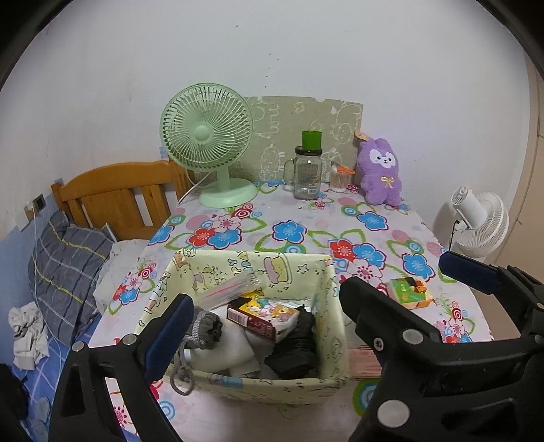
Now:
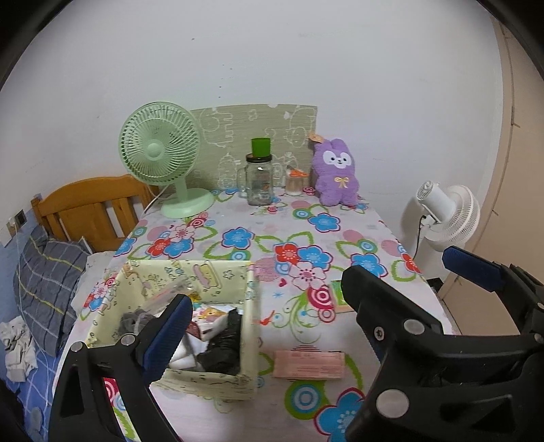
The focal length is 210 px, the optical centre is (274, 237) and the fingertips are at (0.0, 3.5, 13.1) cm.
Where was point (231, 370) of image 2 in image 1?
[311, 373]
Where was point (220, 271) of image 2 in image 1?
[293, 265]
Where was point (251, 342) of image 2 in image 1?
[345, 341]
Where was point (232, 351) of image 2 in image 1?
[310, 352]
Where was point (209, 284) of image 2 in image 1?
[278, 278]
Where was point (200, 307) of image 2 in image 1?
[268, 305]
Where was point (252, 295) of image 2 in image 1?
[337, 291]
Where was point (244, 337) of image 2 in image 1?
[339, 336]
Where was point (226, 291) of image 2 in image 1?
[295, 287]
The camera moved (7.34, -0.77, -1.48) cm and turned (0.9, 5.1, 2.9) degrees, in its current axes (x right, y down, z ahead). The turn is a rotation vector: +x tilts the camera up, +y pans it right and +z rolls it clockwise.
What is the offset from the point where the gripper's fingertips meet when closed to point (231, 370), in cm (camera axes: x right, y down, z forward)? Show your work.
In image 1: (311, 373)
Lens distortion: too large to triangulate
Depth ≈ 19.2 cm
Right of the camera ≈ -4.7 cm
Down from the camera ≈ 14.5 cm
Offset = (right, down, depth) - fingertips = (-4.7, 14.5, 19.2) - (0.0, 3.5, 13.1) = (-4.7, 11.0, 6.1) cm
Would closing now pinch that exact spot? no
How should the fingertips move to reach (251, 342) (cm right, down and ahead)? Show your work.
In image 1: (345, 341)
Lens distortion: too large to triangulate
Depth ≈ 17.6 cm
Right of the camera ≈ -2.1 cm
Down from the camera ≈ 9.7 cm
Offset = (right, down, depth) - fingertips = (-2.1, 9.7, 17.6) - (0.0, 3.5, 13.1) = (-2.1, 6.2, 4.5) cm
Would closing now pinch that exact spot? no
